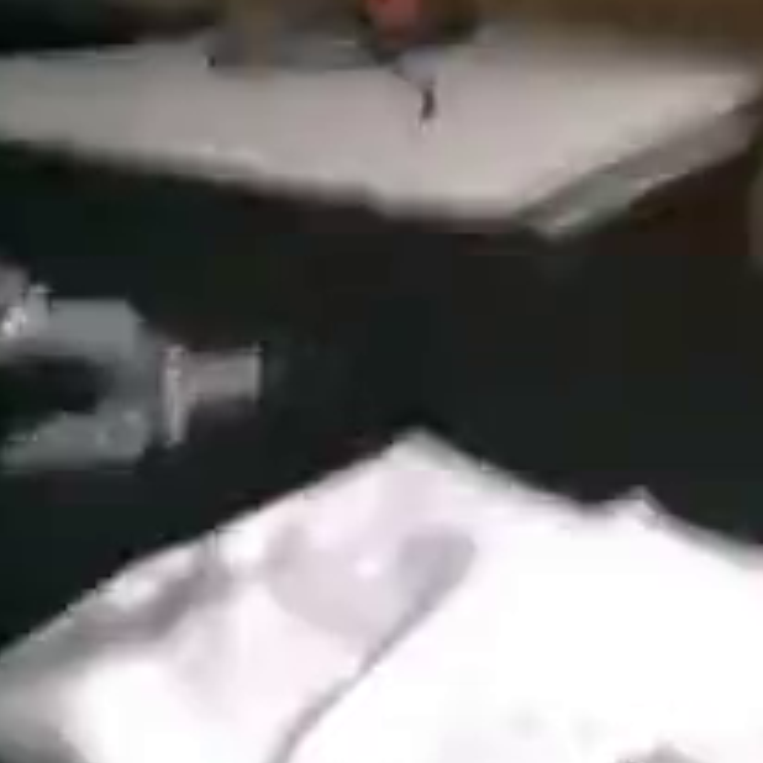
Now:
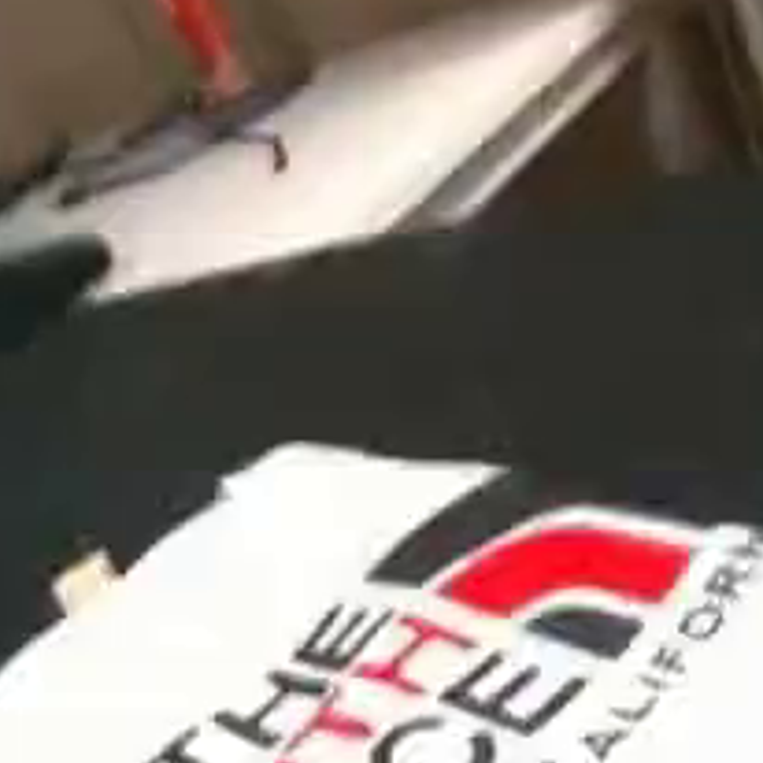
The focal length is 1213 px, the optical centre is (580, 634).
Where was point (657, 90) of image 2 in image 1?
out of view
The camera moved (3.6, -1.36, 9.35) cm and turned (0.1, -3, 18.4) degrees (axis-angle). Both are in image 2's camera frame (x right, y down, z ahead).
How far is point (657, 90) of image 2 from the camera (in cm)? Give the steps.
Match in image 1: out of view, so can't triangulate
Estimated depth ~ 120.8 cm
